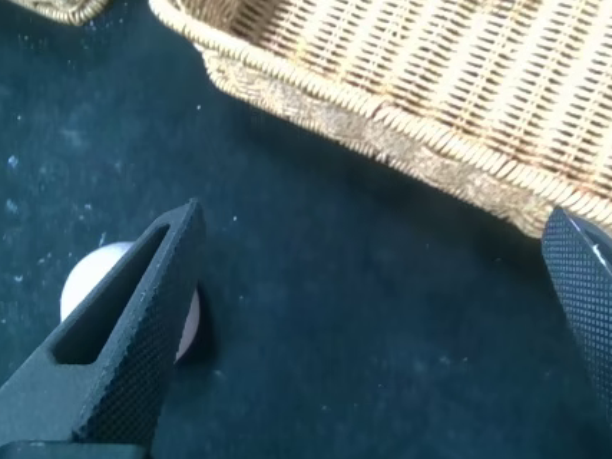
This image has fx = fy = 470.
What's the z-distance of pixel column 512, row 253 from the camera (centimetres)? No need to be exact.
23 centimetres
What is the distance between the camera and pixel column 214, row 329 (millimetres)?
259 millimetres
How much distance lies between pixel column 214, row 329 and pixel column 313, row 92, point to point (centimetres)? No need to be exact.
14 centimetres
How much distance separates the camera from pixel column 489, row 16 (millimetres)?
251 millimetres
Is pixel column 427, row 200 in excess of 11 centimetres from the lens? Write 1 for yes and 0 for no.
1
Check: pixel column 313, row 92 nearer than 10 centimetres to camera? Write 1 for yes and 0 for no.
0
